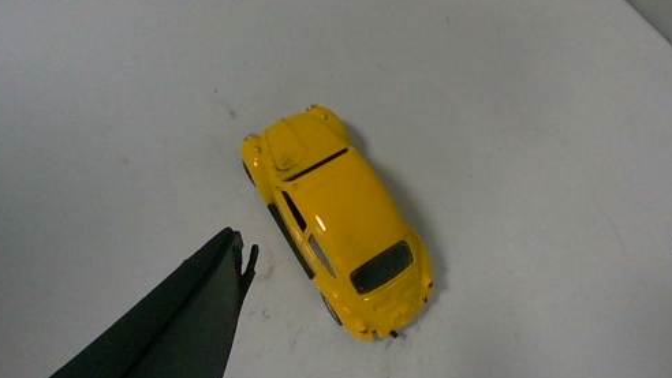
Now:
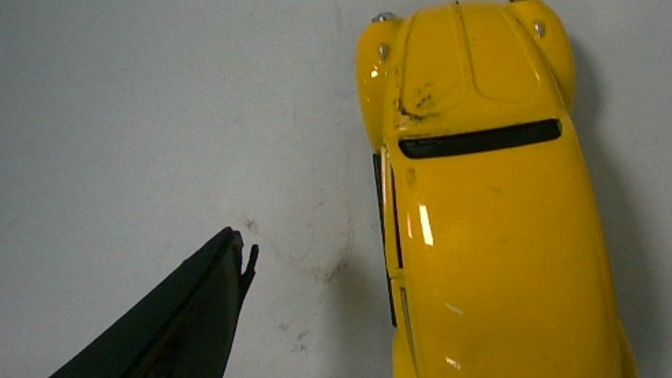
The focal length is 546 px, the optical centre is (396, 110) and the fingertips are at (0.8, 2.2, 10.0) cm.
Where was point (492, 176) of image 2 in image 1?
[328, 172]
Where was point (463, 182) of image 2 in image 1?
[317, 180]
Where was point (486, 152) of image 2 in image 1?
[322, 167]
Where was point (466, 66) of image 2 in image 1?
[299, 141]
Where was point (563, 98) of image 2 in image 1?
[346, 141]
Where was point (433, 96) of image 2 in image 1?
[289, 158]
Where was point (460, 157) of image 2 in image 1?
[312, 172]
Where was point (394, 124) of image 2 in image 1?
[276, 176]
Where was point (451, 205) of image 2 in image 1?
[316, 188]
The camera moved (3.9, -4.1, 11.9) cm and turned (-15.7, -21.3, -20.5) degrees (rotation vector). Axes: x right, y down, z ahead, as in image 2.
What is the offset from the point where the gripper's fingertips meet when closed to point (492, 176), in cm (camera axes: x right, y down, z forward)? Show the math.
Same point in image 1: (328, 172)
Lens distortion: small
Without the rotation = (328, 172) rotated by (15.7, 21.3, 20.5) degrees = (541, 31)
Parallax in y = 31 − 176 = -145 px
Pixels from centre = 31 − 110 = -79 px
Depth = (focal length × move down − pixels from centre × move ahead) ÷ parallax = (546 × (-4.1) − (-79) × 11.9) ÷ (-145) = (-2238.6 − (-940.1)) ÷ (-145) = -1298.5 ÷ (-145) = 9.0 cm
Right of the camera = (x − centre x) × depth ÷ focal length = (492 − 396) × 9.0 ÷ 546 = 1.6 cm
Down from the camera = (y − centre y) × depth ÷ focal length = (176 − 110) × 9.0 ÷ 546 = 1.1 cm
From the fingertips = (right, down, depth) − fingertips = (1.6, 1.1, 9.0) − (0.8, 2.2, 10.0) = (0.8, -1.1, -1.0) cm
Between the fingers? maybe
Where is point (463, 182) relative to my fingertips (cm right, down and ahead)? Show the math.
Same point in image 1: (317, 180)
Lens distortion: small
Without the rotation = (317, 180) rotated by (15.7, 21.3, 20.5) degrees = (527, 35)
Parallax in y = 35 − 182 = -147 px
Pixels from centre = 35 − 110 = -75 px
Depth = (focal length × move down − pixels from centre × move ahead) ÷ parallax = (546 × (-4.1) − (-75) × 11.9) ÷ (-147) = (-2238.6 − (-892.5)) ÷ (-147) = -1346.1 ÷ (-147) = 9.2 cm
Right of the camera = (x − centre x) × depth ÷ focal length = (463 − 396) × 9.2 ÷ 546 = 1.1 cm
Down from the camera = (y − centre y) × depth ÷ focal length = (182 − 110) × 9.2 ÷ 546 = 1.2 cm
From the fingertips = (right, down, depth) − fingertips = (1.1, 1.2, 9.2) − (0.8, 2.2, 10.0) = (0.3, -1.0, -0.8) cm
Between the fingers? maybe
